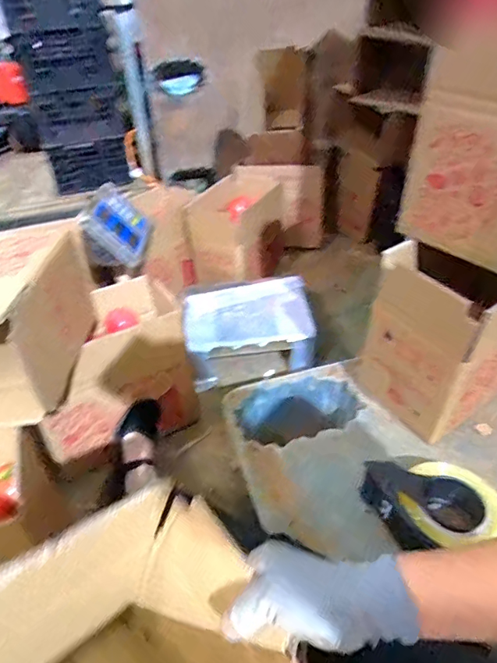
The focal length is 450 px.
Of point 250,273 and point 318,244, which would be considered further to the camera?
point 318,244

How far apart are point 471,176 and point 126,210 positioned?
741 millimetres

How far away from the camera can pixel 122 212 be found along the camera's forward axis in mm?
1020

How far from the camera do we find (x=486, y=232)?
0.583 meters

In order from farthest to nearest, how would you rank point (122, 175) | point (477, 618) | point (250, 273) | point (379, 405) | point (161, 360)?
1. point (122, 175)
2. point (250, 273)
3. point (161, 360)
4. point (379, 405)
5. point (477, 618)

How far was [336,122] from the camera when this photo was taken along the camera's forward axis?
1479 mm

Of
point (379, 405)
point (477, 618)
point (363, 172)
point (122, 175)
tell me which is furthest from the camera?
point (122, 175)

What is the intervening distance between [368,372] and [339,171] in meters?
1.170

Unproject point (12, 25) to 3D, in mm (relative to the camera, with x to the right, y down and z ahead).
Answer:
(-1116, -1443, 2129)

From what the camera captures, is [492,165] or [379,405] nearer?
[492,165]

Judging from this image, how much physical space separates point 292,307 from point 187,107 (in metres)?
1.339

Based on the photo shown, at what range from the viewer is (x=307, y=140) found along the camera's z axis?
1.594 meters

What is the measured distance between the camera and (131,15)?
6.213 feet

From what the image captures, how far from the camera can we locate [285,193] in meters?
1.530

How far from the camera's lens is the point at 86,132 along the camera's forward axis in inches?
94.84

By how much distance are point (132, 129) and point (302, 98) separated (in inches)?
45.01

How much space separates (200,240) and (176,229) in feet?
0.252

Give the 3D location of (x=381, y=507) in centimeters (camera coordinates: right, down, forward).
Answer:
(17.9, 23.6, 60.6)

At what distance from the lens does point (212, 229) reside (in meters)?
1.322

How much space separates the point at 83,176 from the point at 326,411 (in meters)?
2.313

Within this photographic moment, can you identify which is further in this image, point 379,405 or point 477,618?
point 379,405

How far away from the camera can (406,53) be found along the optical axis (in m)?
1.112

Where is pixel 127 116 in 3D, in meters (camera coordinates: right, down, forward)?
(-0.599, -1.062, 2.233)
